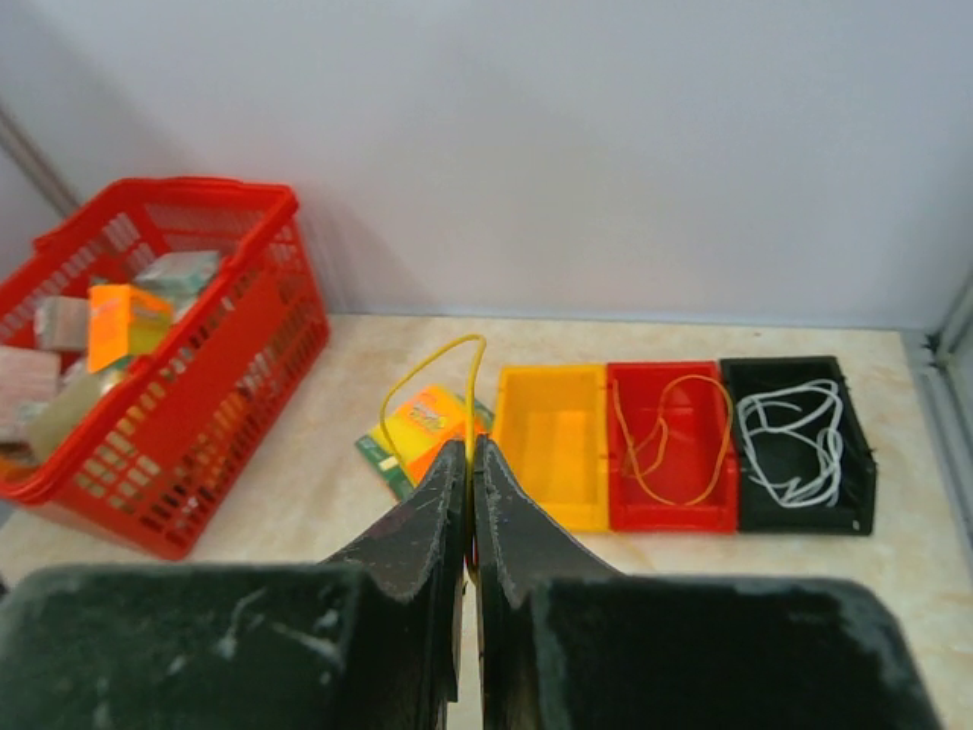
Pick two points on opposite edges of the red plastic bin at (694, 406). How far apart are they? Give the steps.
Physical size ≈ 18.0 cm
Edges: (671, 362), (671, 530)
Size in pixels = 530 − 362 = 168 px
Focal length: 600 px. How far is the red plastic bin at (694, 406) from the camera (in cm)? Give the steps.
Depth = focal length × physical size ÷ size in pixels = 600 × 18.0 ÷ 168 = 64.3 cm
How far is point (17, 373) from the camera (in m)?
0.700
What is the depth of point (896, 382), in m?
0.683
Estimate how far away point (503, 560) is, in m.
0.077
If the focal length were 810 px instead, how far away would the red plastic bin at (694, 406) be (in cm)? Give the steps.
Depth = focal length × physical size ÷ size in pixels = 810 × 18.0 ÷ 168 = 86.8 cm
